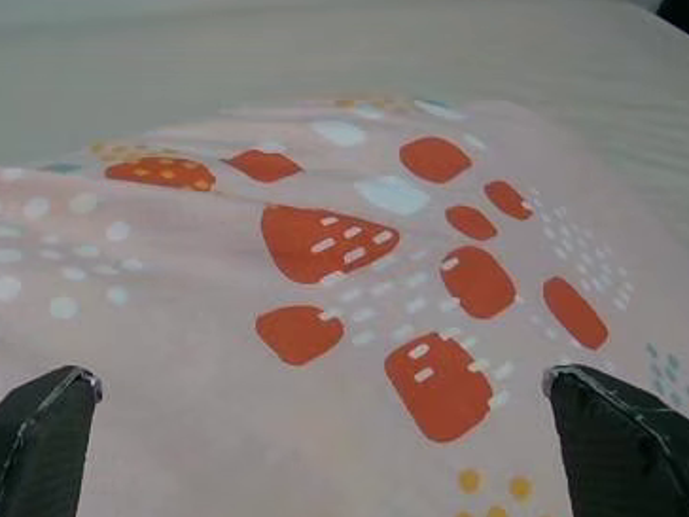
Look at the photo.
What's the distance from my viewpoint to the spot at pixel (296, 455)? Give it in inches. 7.6
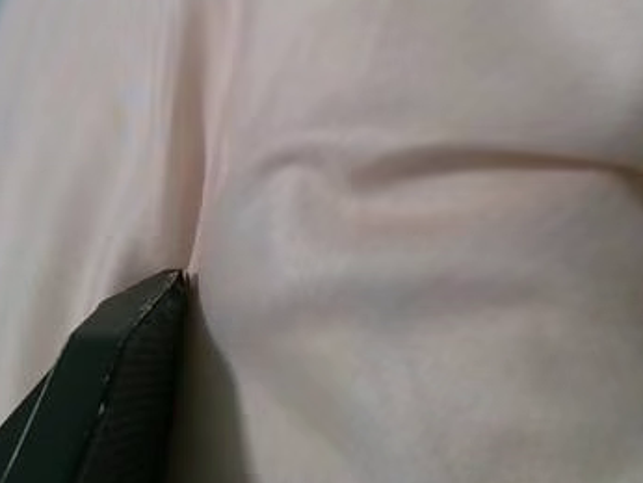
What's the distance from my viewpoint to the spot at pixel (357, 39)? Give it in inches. 3.6
